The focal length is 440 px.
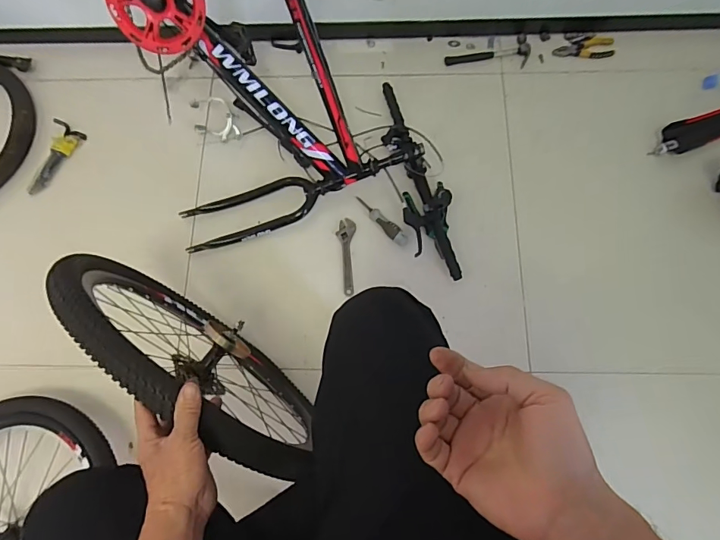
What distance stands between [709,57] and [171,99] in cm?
132.3

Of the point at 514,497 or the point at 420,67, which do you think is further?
the point at 420,67

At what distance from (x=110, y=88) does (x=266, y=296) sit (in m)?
0.719

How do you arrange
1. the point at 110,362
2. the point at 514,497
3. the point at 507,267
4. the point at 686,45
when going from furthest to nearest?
1. the point at 686,45
2. the point at 507,267
3. the point at 110,362
4. the point at 514,497

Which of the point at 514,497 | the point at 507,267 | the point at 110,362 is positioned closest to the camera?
the point at 514,497

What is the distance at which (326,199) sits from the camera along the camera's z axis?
1081mm

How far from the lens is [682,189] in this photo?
107.3 centimetres

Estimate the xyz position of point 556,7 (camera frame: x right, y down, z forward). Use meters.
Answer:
(0.474, -0.633, 1.112)

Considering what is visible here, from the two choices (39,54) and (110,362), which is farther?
(39,54)

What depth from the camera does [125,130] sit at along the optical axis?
1.155 m

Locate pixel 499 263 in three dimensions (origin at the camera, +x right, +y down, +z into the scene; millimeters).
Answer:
(318, -11, 1021)

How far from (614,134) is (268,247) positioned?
0.905 metres

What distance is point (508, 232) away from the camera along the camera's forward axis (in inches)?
41.24

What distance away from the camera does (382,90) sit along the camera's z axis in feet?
3.807

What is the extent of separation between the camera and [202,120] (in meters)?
1.160

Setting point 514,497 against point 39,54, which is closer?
point 514,497

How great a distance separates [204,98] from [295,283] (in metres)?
0.569

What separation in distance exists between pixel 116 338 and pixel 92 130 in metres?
0.904

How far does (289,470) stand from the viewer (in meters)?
0.532

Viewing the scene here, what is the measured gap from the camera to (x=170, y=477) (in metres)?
0.422

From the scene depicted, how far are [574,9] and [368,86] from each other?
0.524 metres

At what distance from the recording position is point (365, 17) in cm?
113.9

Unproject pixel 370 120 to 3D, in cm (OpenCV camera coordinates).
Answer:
(2.5, -37.5, 113.7)
